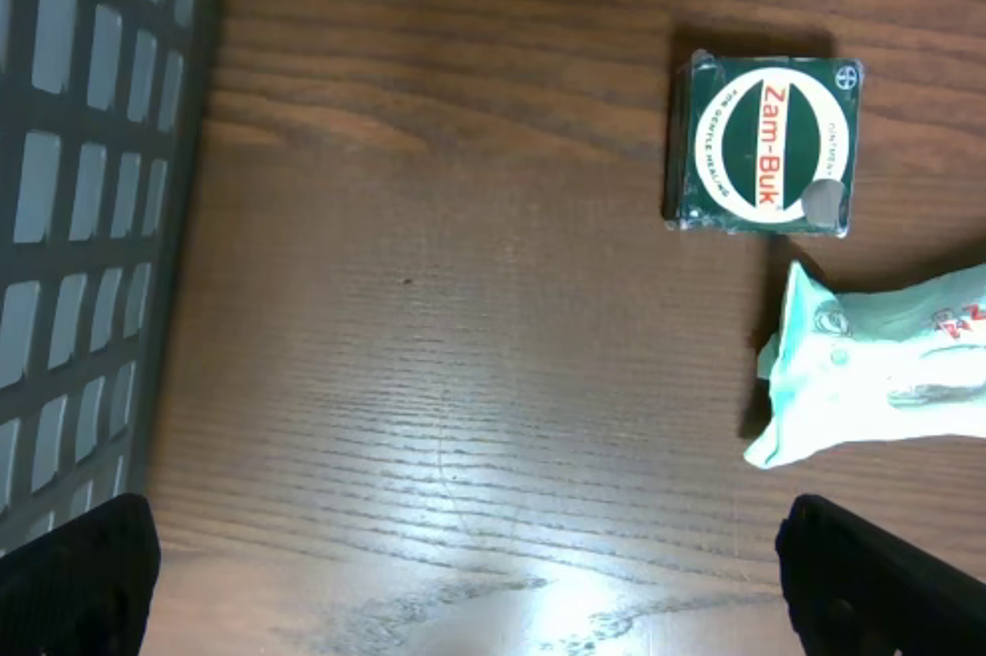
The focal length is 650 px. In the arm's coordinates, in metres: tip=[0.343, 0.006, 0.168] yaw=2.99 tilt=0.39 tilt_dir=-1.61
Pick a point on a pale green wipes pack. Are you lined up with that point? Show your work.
Pale green wipes pack: pixel (925, 352)
Where the gripper would land: (479, 356)
Offset right in the image ≈ 0.158 m
Offset up in the image ≈ 0.010 m
Image right, in the arm's axes = (cos(yaw), sin(yaw)) = (cos(2.99), sin(2.99)) = (-0.989, 0.151)
Image up, in the arm's axes = (-sin(yaw), cos(yaw)) = (-0.151, -0.989)
Move = offset right · image right + offset up · image up = 0.158 · (-0.989, 0.151) + 0.010 · (-0.151, -0.989) = (-0.158, 0.014) m
New position = tip + move = (0.343, 0.006) + (-0.158, 0.014) = (0.185, 0.020) m
Length of the move = √((-0.158)² + 0.014²) = 0.159 m
Lined up (within 0.02 m)? 0.159 ≥ 0.02, so no
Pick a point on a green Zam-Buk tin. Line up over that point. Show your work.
Green Zam-Buk tin: pixel (766, 142)
Where the gripper would land: (479, 356)
Offset right in the image ≈ 0.104 m
Offset up in the image ≈ 0.085 m
Image right, in the arm's axes = (cos(yaw), sin(yaw)) = (cos(2.99), sin(2.99)) = (-0.989, 0.151)
Image up, in the arm's axes = (-sin(yaw), cos(yaw)) = (-0.151, -0.989)
Move = offset right · image right + offset up · image up = 0.104 · (-0.989, 0.151) + 0.085 · (-0.151, -0.989) = (-0.116, -0.068) m
New position = tip + move = (0.343, 0.006) + (-0.116, -0.068) = (0.227, -0.062) m
Length of the move = √((-0.116)² + (-0.068)²) = 0.134 m
Lined up before the move (within 0.02 m)? 0.134 ≥ 0.02, so no
